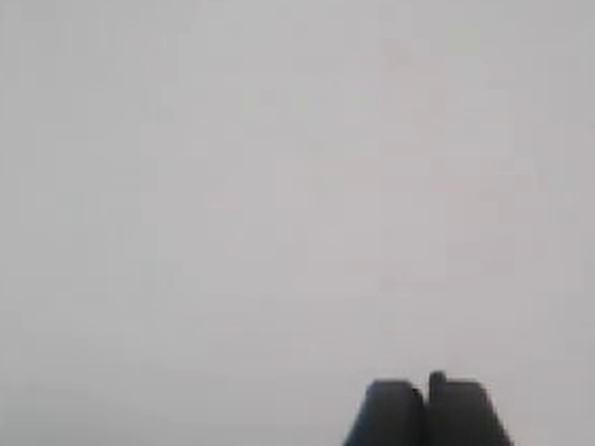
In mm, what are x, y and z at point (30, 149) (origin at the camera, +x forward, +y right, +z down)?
(507, -124, -35)

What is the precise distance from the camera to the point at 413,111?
0.459 m

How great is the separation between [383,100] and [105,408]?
0.585ft

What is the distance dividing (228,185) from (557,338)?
0.536 ft

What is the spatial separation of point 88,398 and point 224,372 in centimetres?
5.1

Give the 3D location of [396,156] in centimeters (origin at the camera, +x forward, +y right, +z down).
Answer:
(44.3, 4.2, -2.9)

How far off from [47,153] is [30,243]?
2.17 inches

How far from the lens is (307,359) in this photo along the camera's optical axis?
0.387 metres

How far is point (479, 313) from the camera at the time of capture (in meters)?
0.380

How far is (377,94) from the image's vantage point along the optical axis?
18.61 inches

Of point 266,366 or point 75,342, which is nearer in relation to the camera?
point 266,366

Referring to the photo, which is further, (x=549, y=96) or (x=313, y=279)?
(x=549, y=96)

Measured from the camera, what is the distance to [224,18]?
0.541 metres

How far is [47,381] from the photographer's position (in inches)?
16.23

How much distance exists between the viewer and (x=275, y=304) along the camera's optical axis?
40.8cm

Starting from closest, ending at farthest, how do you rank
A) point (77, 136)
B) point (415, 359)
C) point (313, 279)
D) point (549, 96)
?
point (415, 359)
point (313, 279)
point (549, 96)
point (77, 136)

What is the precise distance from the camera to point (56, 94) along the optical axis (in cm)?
53.1

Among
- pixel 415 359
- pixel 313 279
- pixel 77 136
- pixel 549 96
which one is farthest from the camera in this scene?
pixel 77 136

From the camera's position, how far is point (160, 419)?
0.387 m

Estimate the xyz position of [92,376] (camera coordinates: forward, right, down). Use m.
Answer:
(0.408, -0.076, 0.058)

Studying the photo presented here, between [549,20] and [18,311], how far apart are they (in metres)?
0.266

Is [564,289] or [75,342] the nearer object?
[564,289]

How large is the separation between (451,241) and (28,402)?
0.557 ft
